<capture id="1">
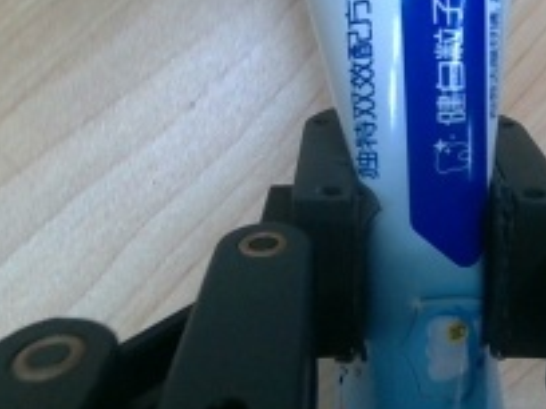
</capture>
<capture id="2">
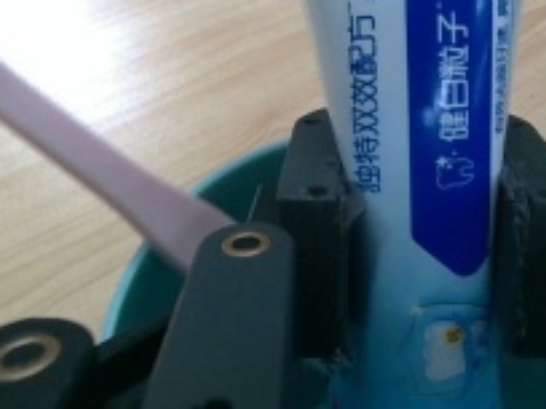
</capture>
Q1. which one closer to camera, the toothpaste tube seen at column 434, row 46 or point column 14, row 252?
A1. toothpaste tube seen at column 434, row 46

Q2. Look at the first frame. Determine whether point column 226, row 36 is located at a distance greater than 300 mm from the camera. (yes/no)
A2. No

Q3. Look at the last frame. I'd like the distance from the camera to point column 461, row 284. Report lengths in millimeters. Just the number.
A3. 83

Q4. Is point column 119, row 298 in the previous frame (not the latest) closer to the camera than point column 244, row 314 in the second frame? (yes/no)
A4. No

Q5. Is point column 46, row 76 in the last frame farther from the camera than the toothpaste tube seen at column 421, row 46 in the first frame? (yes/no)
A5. Yes

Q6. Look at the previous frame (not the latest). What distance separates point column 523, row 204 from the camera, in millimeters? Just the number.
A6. 73

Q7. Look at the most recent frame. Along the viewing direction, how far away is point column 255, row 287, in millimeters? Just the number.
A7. 69

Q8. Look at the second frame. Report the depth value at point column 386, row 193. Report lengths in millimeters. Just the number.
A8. 82

